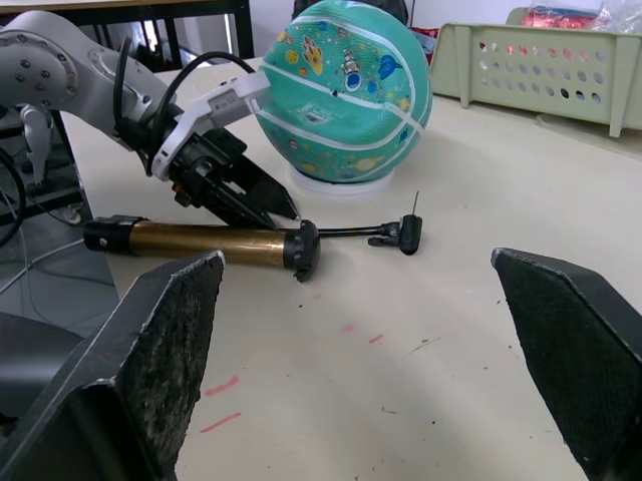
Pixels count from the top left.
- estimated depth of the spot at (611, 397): 6.3 cm.
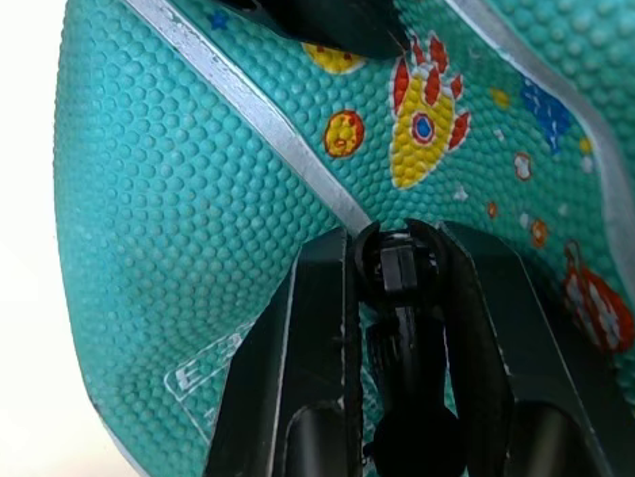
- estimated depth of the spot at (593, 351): 6.6 cm.
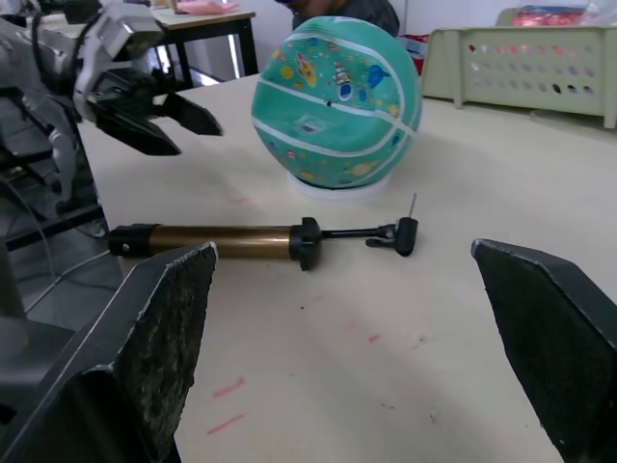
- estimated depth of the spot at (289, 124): 37.1 cm.
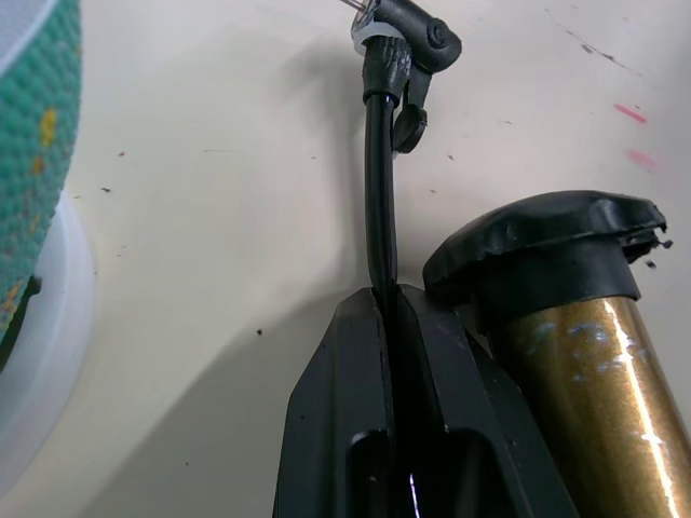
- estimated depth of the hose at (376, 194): 10.0 cm.
